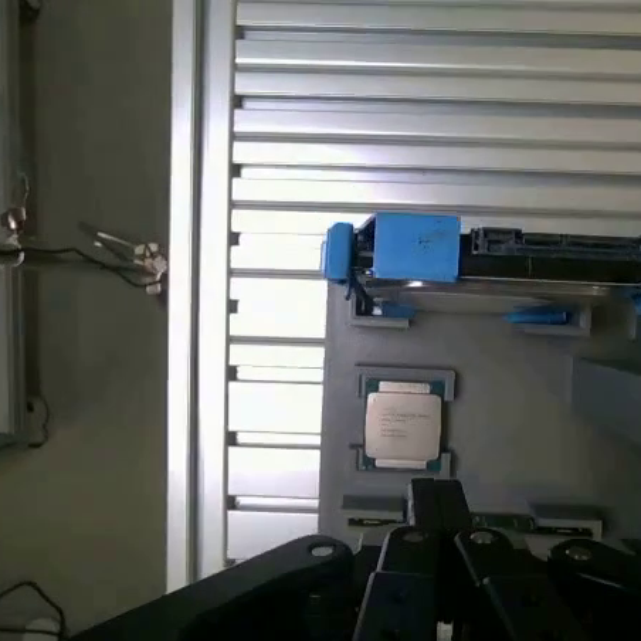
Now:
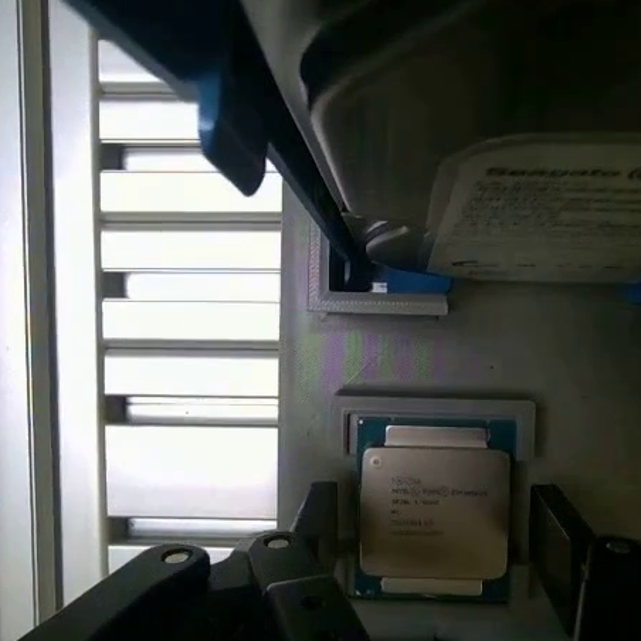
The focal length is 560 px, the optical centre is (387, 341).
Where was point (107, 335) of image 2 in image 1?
[231, 333]
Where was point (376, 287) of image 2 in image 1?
[376, 312]
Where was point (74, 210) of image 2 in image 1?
[215, 266]
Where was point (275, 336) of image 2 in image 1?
[322, 336]
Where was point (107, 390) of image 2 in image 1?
[230, 362]
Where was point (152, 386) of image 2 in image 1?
[255, 360]
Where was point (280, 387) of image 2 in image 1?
[325, 361]
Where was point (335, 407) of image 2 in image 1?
[353, 371]
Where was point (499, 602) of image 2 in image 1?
[435, 471]
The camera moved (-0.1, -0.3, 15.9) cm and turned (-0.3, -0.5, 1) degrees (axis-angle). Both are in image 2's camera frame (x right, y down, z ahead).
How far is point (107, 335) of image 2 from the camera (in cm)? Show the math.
Match in image 1: (231, 333)
Lens distortion: small
Without the rotation = (231, 333) rotated by (0.3, 0.5, -1) degrees = (236, 333)
Shift in x = 236 - 107 = 129 px
Pixels from centre = 236 - 387 = -151 px
Depth = (focal length × move right - pixels from centre × move ahead) / shift = (560 × (-0.1) - (-151) × 15.9) / 129 = (-56 - (-2400.9)) / 129 = 2344.9 / 129 = 18.2 cm
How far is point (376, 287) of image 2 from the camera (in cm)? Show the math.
Match in image 1: (376, 312)
Lens distortion: small
Without the rotation = (376, 312) rotated by (0.3, 0.5, -1) degrees = (380, 309)
Shift in y = 309 - 287 = 22 px
Pixels from centre = 309 - 341 = -32 px
Depth = (focal length × move down - pixels from centre × move ahead) / shift = (560 × (-0.3) - (-32) × 15.9) / 22 = (-168 - (-508.8)) / 22 = 340.8 / 22 = 15.5 cm
